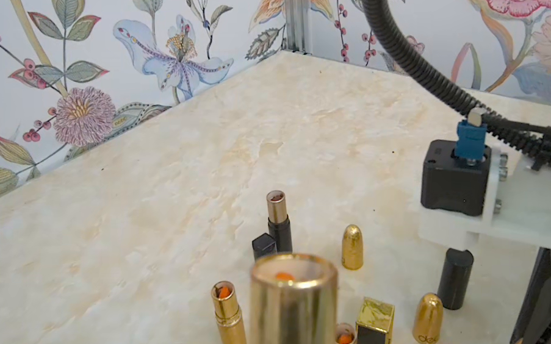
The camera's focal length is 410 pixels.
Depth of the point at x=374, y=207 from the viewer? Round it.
about 44 centimeters
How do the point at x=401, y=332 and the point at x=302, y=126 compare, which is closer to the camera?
the point at x=401, y=332
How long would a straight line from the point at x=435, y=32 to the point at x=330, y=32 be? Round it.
about 22 centimeters
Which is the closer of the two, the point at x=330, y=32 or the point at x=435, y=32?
the point at x=435, y=32
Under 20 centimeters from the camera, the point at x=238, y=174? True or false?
false
